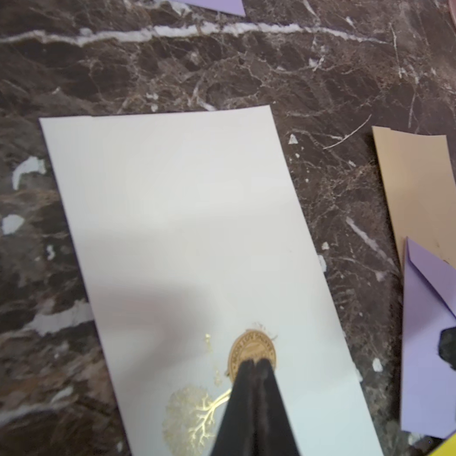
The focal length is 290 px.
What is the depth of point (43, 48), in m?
0.114
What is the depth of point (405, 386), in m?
0.171
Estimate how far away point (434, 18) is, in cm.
32.7
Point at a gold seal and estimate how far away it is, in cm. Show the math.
Position in the image: (252, 345)
Edges: (228, 360), (273, 345)
Apparent size = sqrt((273 - 228)^2 + (360 - 345)^2) = 47 px
Actual size: about 2.2 cm
Depth = focal length * actual size / apparent size = 290 * 2.2 / 47 = 13.6 cm
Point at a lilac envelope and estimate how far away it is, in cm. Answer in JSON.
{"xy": [443, 298], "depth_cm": 20.8}
